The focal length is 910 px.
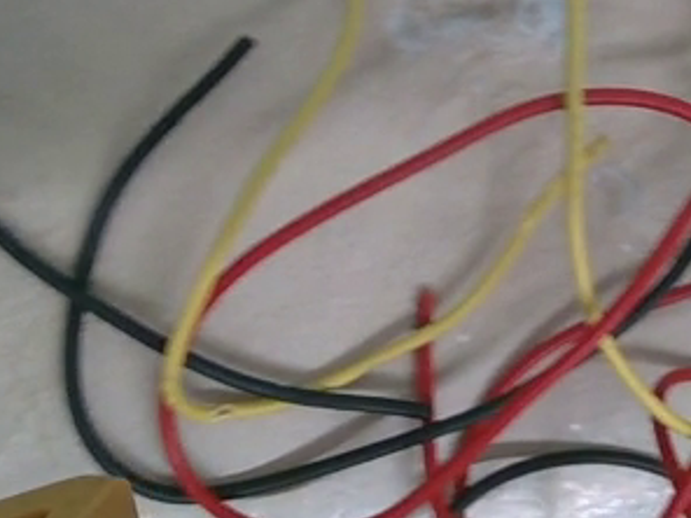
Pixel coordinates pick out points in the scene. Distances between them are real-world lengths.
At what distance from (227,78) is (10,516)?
0.108 m

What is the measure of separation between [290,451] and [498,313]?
0.052 meters

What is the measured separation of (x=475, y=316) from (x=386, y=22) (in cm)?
6.5

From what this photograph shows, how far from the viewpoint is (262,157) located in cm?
18.0

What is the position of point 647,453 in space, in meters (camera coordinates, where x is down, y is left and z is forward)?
(0.045, -0.070, 0.210)

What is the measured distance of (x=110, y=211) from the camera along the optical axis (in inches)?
6.83

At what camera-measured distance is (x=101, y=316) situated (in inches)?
6.86

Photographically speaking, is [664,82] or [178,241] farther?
[664,82]

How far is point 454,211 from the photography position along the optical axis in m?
0.191

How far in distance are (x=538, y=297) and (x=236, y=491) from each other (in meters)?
0.074

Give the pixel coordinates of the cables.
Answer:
(601, 101)

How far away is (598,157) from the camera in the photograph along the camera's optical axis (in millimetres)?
198

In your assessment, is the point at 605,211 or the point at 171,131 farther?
the point at 605,211

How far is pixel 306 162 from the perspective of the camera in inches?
7.17

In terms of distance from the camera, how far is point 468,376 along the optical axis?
19.7 cm

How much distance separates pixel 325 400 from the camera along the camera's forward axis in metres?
0.185

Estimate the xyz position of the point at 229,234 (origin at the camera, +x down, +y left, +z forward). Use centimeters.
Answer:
(-0.5, 2.2, 17.7)
